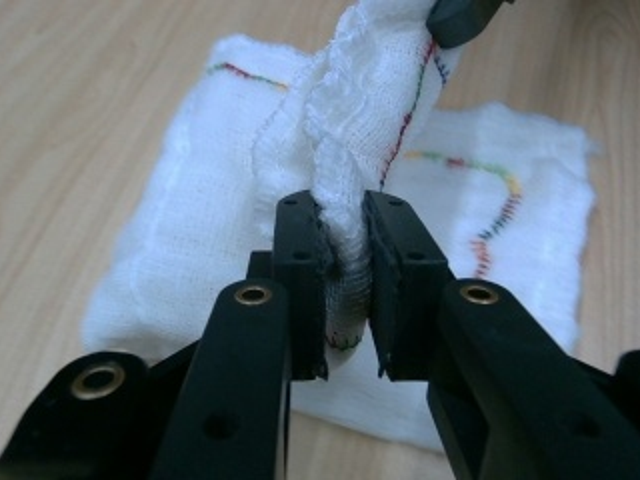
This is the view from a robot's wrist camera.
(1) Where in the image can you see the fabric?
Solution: (347, 271)
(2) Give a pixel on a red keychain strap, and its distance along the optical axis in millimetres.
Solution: Not in view
